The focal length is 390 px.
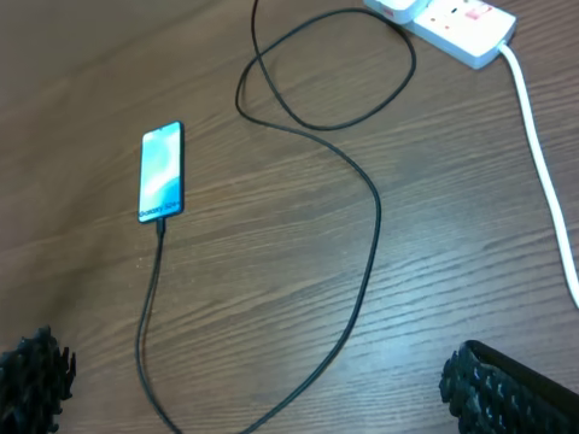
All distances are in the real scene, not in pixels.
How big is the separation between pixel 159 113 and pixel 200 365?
407mm

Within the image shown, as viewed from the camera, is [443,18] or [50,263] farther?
[50,263]

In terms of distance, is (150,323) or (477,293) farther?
(150,323)

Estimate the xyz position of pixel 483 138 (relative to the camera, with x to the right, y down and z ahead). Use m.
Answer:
(0.208, -0.085, 0.432)

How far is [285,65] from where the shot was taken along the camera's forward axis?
57.3 centimetres

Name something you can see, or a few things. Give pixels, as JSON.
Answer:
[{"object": "black cable", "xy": [376, 229]}]

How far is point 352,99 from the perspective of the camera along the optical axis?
50.9 centimetres

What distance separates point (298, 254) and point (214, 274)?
0.113 metres

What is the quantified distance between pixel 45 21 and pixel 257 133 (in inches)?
19.30

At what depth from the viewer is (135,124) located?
25.50 inches

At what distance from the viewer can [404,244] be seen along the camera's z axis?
1.383 feet

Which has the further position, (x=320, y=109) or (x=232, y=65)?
(x=232, y=65)

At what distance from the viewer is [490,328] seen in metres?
0.367

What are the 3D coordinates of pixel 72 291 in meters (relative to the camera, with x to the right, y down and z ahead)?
(-0.323, 0.111, 0.564)

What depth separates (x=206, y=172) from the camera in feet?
1.815

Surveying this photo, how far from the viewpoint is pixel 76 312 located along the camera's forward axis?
21.54 inches

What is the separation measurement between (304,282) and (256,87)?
0.306 metres

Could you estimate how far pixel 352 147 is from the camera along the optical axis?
48.4 cm
